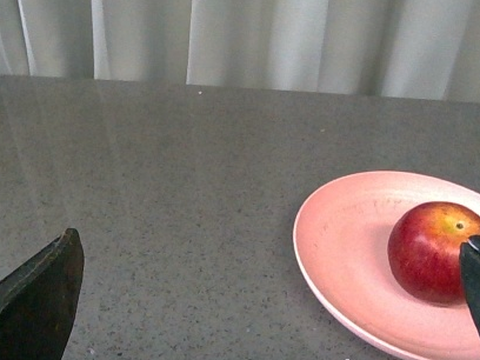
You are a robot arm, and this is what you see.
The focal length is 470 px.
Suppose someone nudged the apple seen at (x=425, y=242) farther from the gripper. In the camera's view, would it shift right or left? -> right
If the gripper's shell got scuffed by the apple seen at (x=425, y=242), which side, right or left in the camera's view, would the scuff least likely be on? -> left
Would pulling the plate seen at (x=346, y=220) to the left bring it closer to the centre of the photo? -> yes
